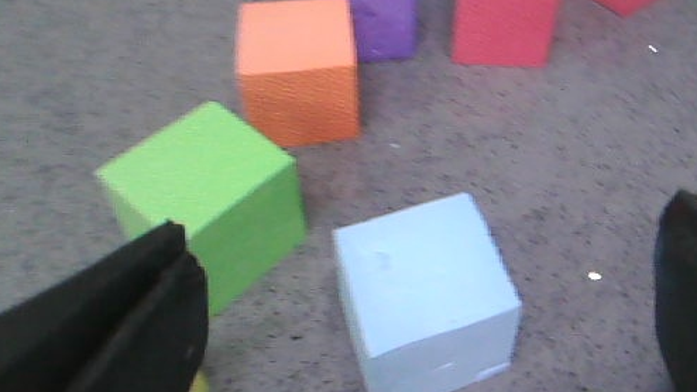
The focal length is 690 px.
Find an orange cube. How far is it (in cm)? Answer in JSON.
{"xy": [297, 59], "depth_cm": 35.6}
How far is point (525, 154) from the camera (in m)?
0.396
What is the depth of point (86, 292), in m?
0.075
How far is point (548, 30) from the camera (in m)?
0.425
